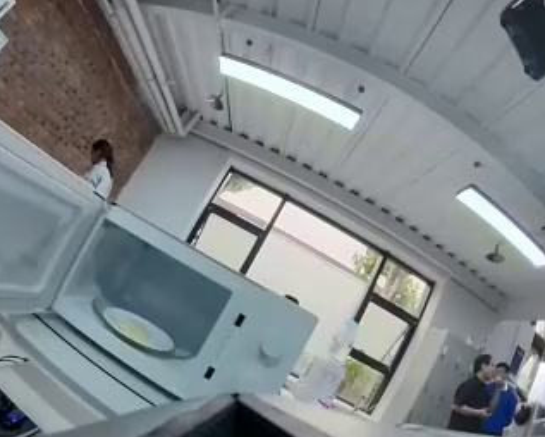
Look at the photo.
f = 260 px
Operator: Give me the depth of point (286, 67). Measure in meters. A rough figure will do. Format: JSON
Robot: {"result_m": 2.08}
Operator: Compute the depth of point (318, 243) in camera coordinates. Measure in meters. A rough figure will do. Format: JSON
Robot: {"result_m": 3.24}
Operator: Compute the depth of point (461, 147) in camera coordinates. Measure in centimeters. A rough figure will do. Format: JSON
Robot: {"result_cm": 188}
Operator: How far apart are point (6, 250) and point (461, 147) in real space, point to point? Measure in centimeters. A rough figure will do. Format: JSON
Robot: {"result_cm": 254}
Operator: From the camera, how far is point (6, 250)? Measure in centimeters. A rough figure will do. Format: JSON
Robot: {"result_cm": 21}
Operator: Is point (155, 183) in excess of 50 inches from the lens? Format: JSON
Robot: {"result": true}
